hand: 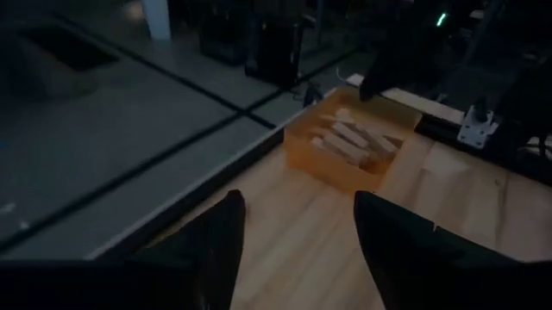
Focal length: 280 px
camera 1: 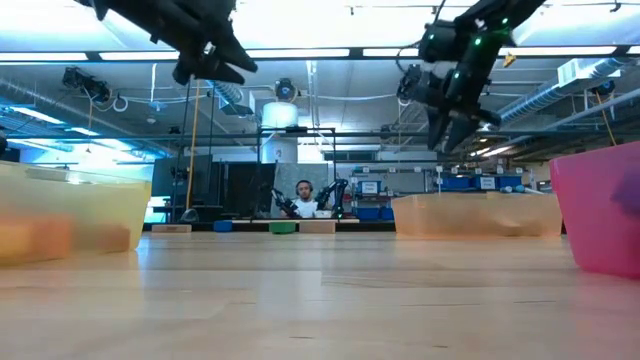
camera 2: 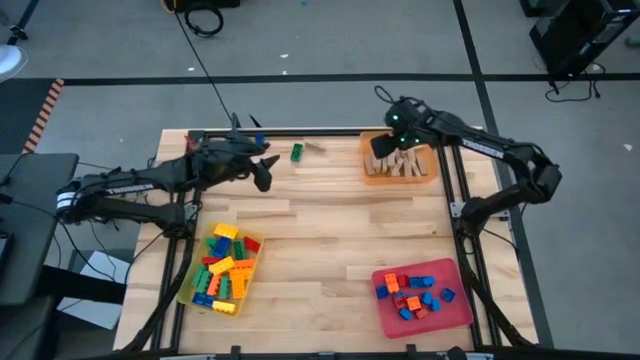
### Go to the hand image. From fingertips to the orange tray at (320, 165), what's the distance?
371 mm

